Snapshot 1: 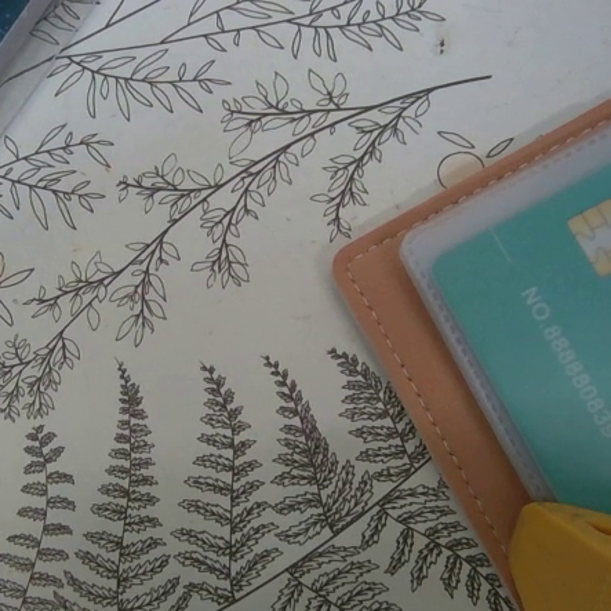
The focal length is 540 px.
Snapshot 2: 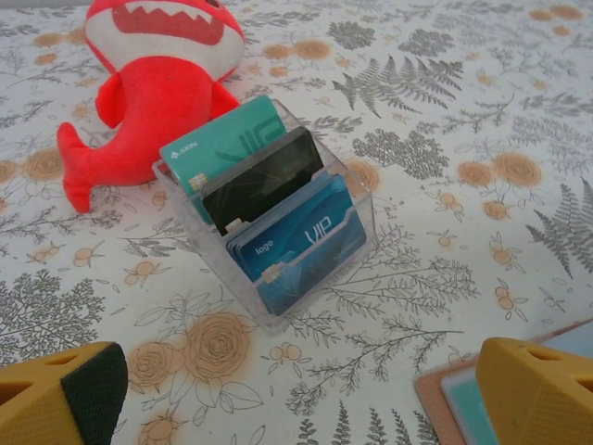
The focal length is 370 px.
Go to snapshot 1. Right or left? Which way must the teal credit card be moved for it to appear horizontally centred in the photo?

left

